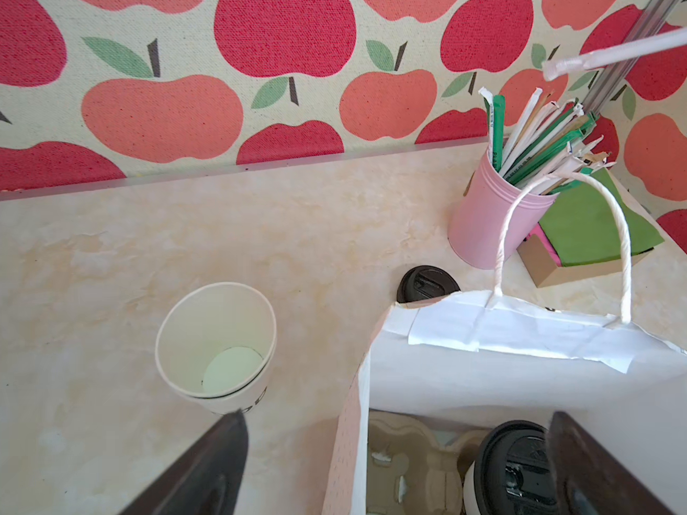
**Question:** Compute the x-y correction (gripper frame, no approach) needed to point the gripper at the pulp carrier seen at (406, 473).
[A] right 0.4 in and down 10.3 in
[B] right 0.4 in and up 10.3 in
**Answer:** A

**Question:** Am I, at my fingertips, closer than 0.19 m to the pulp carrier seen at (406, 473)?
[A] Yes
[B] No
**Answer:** B

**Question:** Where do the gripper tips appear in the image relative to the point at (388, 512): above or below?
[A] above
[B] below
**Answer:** A

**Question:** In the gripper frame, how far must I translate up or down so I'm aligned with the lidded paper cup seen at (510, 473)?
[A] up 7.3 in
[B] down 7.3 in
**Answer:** B

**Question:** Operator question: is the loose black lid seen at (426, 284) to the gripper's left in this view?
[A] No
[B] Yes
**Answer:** A

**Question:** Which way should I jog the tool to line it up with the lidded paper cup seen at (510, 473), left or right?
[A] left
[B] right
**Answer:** B

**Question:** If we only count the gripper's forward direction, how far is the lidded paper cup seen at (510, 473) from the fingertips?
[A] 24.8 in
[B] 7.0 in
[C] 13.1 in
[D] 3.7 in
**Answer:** D

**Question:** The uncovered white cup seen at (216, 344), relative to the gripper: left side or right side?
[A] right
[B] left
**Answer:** B

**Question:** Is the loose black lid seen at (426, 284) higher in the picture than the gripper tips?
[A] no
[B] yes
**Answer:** B

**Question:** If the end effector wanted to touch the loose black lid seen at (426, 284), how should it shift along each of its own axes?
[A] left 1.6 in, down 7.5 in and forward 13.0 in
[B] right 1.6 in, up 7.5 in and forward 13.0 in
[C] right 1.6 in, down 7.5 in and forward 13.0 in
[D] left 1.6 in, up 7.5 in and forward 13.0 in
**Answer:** C

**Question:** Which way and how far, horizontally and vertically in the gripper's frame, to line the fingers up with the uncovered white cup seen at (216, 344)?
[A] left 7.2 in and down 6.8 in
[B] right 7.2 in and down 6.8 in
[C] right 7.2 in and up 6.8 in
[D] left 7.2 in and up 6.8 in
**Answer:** A

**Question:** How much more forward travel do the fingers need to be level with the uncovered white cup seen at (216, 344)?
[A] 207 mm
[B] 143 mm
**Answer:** A

